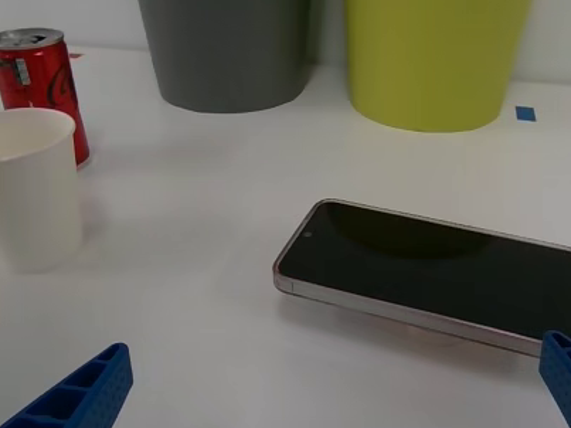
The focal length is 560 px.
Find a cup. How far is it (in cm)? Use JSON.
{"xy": [36, 184], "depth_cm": 30.4}
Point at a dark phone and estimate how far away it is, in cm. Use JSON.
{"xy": [445, 272], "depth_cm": 28.7}
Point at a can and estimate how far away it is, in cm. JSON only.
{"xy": [38, 87], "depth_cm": 39.6}
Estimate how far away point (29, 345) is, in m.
0.29
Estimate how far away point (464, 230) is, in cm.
32.0
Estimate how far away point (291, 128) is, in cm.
52.8
